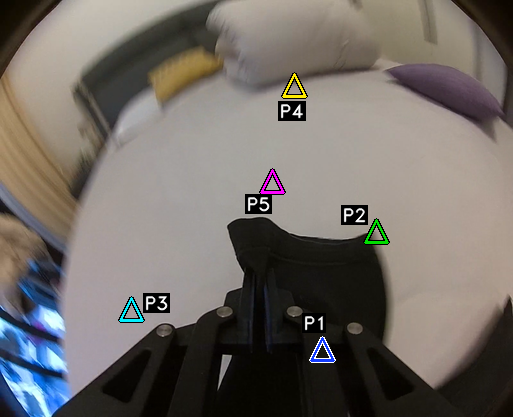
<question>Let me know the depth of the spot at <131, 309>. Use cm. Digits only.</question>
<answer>27.0</answer>
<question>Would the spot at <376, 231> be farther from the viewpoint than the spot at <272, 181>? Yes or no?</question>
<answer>No</answer>
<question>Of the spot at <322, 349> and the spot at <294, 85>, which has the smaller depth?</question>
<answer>spot at <322, 349></answer>
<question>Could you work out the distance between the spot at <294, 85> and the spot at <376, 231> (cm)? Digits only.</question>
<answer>64.1</answer>
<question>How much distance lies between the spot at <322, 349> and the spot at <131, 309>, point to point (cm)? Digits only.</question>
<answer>33.7</answer>
